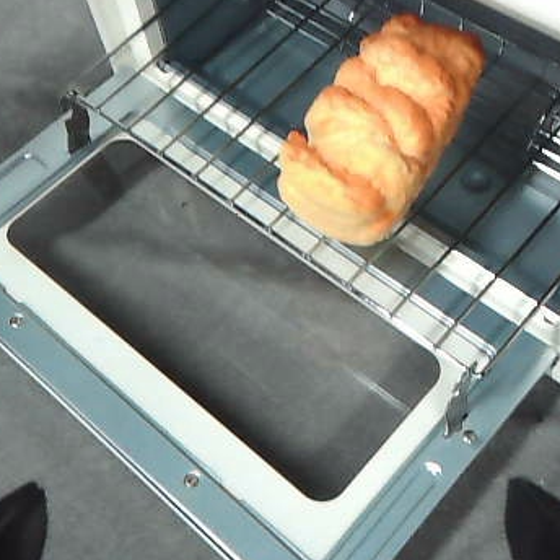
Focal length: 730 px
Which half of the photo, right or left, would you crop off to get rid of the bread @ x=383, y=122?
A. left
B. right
B

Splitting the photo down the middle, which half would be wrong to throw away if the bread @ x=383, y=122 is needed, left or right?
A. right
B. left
A

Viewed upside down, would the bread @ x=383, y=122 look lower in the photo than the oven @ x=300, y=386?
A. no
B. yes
B

